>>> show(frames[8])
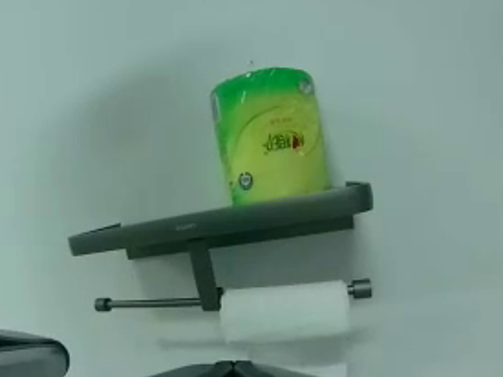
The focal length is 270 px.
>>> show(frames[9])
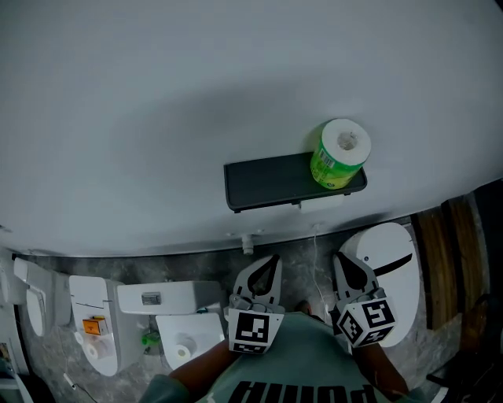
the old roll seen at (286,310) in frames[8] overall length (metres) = 0.108
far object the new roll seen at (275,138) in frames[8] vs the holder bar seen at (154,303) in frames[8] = holder bar
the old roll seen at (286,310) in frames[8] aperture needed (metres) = 0.046
